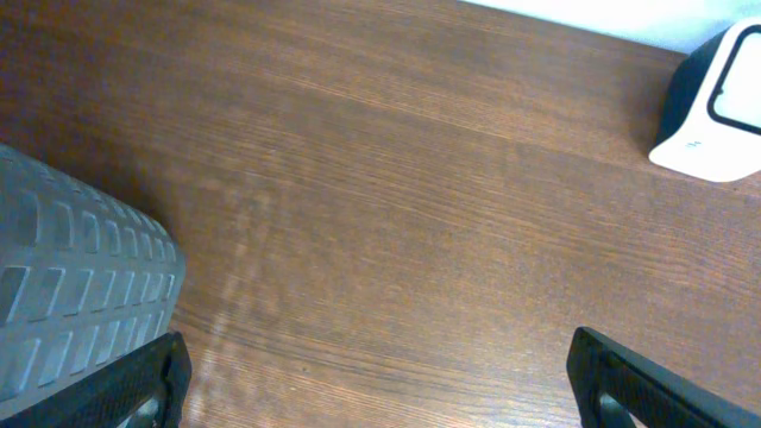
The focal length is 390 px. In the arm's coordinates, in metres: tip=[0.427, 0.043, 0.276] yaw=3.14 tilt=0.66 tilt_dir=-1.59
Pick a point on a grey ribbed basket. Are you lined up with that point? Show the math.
Grey ribbed basket: pixel (71, 285)
Where the gripper would land if it went straight down: (377, 309)
Offset right in the image ≈ -0.168 m
Offset up in the image ≈ 0.017 m
Image right, in the arm's axes = (cos(yaw), sin(yaw)) = (cos(3.14), sin(3.14)) = (-1.000, 0.002)
Image up, in the arm's axes = (-sin(yaw), cos(yaw)) = (-0.002, -1.000)
Move = offset right × image right + offset up × image up = -0.168 × (-1.000, 0.002) + 0.017 × (-0.002, -1.000) = (0.168, -0.017) m
Goal = tip + move = (0.427, 0.043) + (0.168, -0.017) = (0.595, 0.026) m
Distance to move = √(0.168² + (-0.017)²) = 0.169 m
Lined up (within 0.02 m)? 0.169 ≥ 0.02, so no
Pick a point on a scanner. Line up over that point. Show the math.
Scanner: pixel (714, 107)
Where the gripper would land if it went straight down: (377, 309)
Offset right in the image ≈ 0.301 m
Offset up in the image ≈ 0.179 m
Image right, in the arm's axes = (cos(yaw), sin(yaw)) = (cos(3.14), sin(3.14)) = (-1.000, 0.002)
Image up, in the arm's axes = (-sin(yaw), cos(yaw)) = (-0.002, -1.000)
Move = offset right × image right + offset up × image up = 0.301 × (-1.000, 0.002) + 0.179 × (-0.002, -1.000) = (-0.301, -0.178) m
Goal = tip + move = (0.427, 0.043) + (-0.301, -0.178) = (0.126, -0.135) m
Distance to move = √((-0.301)² + (-0.178)²) = 0.350 m
Lined up to begin with (within 0.02 m)? 0.350 ≥ 0.02, so no
